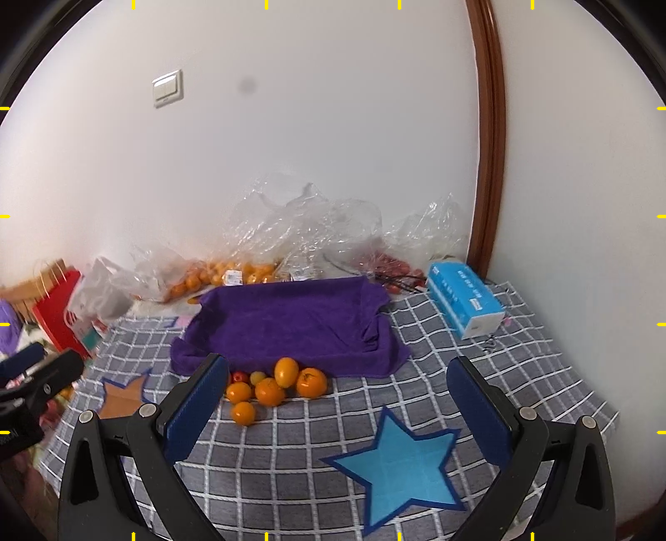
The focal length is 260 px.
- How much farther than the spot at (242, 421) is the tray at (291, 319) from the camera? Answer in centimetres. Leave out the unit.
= 18.7
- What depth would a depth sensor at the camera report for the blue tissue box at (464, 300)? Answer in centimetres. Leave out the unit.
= 39.2
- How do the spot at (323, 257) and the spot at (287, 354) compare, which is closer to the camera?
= spot at (287, 354)
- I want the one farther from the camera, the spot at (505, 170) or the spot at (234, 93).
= spot at (505, 170)
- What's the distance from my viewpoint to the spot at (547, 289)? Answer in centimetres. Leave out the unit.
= 42.3
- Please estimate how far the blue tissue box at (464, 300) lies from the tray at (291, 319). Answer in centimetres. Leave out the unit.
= 30.9
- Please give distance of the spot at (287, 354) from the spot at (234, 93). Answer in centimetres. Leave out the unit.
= 56.5
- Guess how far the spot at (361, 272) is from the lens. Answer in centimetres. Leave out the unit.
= 53.2
